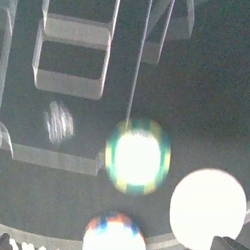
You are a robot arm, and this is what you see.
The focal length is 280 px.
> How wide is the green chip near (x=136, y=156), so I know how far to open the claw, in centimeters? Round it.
4 centimeters
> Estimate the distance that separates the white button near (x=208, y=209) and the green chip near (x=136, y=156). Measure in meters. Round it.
0.06 meters
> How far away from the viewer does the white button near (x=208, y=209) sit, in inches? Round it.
7 inches
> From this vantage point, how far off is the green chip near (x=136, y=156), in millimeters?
172 millimeters
